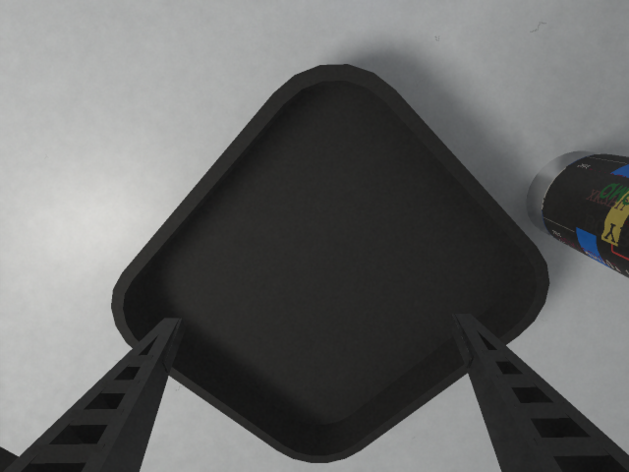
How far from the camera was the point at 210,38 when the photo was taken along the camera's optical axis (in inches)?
6.84

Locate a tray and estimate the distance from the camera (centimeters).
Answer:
(330, 268), 21.1 centimeters

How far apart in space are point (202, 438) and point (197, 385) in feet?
0.264

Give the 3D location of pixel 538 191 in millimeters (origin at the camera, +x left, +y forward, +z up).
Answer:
(-121, 188, 24)

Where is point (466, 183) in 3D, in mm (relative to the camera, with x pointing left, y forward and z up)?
(-73, 168, 25)

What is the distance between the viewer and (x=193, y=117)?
0.611ft

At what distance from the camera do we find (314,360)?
23.4 centimetres

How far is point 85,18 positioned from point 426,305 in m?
0.241

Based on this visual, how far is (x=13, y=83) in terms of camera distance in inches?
7.17

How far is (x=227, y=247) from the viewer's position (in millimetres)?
208

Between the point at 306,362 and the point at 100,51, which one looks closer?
the point at 100,51

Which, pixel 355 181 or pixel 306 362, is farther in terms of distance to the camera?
pixel 306 362

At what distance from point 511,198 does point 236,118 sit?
0.524 ft

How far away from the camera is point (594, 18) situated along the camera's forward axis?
0.168 metres

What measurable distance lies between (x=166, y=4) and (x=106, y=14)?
0.100 feet

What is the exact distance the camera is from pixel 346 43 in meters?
0.174

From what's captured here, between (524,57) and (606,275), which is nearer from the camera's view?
(524,57)

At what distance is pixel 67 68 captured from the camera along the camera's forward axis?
17.9 cm
